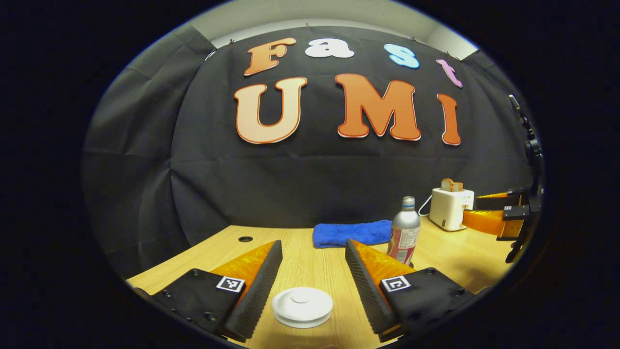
Q: I'd like the distance from the camera to the bottle at [404, 237].
A: 22.8 cm
Q: Point [307, 244] closer than 33 cm to the lens?
A: no
Q: checking depth order, point [179, 165] or point [327, 276] nearer the camera?
A: point [327, 276]
Q: Tell me the distance between the camera and point [241, 143].
A: 56.7 cm
Q: 76 cm — is point [302, 166] closer than that to the camera?
A: yes
Q: What distance separates point [314, 107] from the camera?
A: 53.6 cm
Q: Can you tell how far point [203, 145] is from the camera?
A: 54.7 cm
